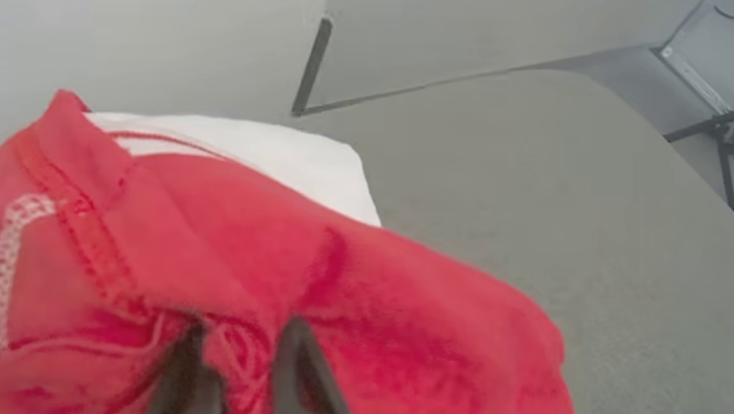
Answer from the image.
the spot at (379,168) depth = 508 mm.
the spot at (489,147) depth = 573 mm.
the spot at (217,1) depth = 608 mm.
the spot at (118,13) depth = 550 mm.
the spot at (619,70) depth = 1417 mm.
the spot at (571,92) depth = 683 mm.
